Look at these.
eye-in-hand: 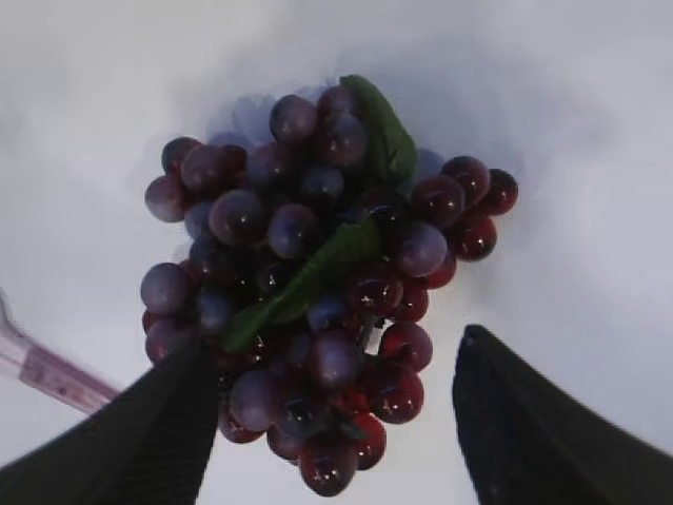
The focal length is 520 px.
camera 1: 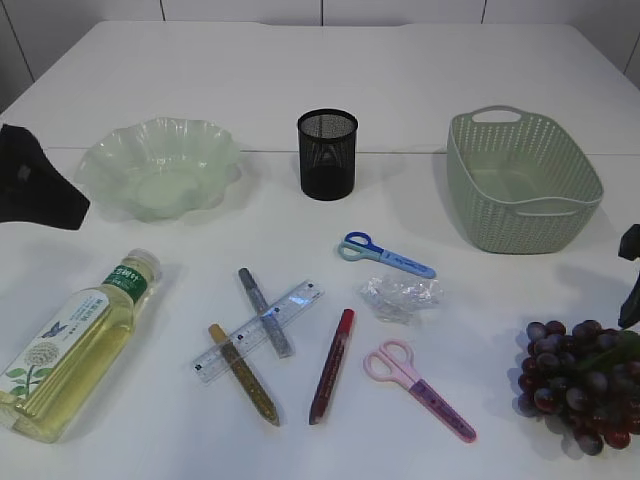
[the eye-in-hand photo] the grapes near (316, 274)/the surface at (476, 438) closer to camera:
surface at (476, 438)
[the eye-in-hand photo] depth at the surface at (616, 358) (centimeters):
21.8
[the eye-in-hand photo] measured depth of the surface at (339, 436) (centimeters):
16.6
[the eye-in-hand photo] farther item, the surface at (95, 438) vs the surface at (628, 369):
surface at (628, 369)
